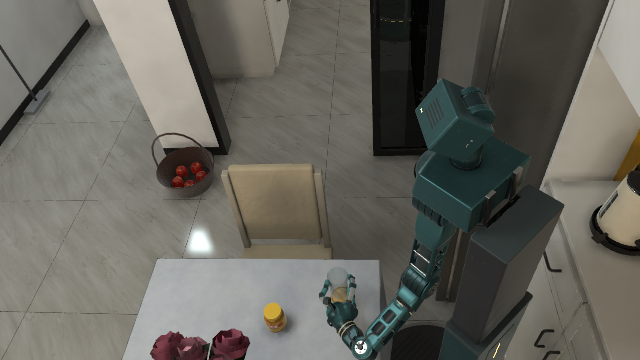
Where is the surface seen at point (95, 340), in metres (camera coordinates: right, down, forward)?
(-1.166, 0.834, 2.456)

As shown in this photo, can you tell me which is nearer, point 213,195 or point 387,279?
point 387,279

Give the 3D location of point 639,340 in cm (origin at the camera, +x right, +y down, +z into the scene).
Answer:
(80.8, 40.6, 119.6)

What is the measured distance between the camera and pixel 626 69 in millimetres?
1056

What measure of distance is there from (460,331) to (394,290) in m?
1.272

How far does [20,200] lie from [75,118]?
2.781ft

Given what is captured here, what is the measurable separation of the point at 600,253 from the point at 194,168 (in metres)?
2.442

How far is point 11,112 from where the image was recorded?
375.3cm

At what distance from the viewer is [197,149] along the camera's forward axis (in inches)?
125.55

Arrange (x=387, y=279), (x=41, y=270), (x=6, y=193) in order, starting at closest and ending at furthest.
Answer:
(x=387, y=279) → (x=41, y=270) → (x=6, y=193)

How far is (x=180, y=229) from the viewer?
114.09 inches

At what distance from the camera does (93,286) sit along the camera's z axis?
2681 mm

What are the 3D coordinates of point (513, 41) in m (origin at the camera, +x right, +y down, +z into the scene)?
(0.523, -0.374, 1.278)

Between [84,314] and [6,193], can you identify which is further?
[6,193]

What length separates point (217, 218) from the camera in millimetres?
2928

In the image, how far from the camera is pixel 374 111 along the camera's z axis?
286.1 cm

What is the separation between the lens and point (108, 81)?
4078mm

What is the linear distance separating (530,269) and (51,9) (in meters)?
4.600

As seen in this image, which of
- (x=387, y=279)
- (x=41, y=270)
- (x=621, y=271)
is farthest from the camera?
(x=41, y=270)

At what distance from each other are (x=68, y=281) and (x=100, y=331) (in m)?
0.430

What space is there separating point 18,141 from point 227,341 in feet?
10.960

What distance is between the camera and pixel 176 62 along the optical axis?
9.080 feet

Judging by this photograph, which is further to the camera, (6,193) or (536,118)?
(6,193)
